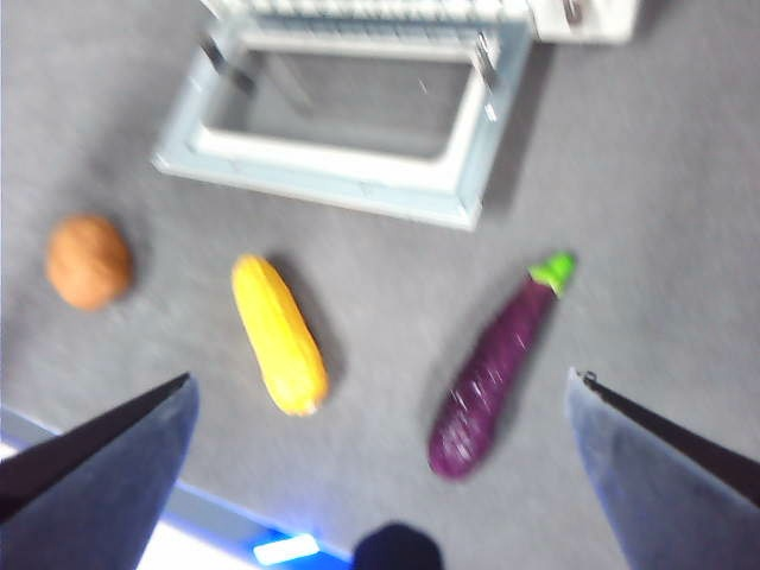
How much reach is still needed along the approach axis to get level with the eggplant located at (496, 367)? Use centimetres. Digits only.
19.0

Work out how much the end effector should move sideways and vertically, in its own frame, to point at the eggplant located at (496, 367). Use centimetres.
right 7.1, then down 10.5

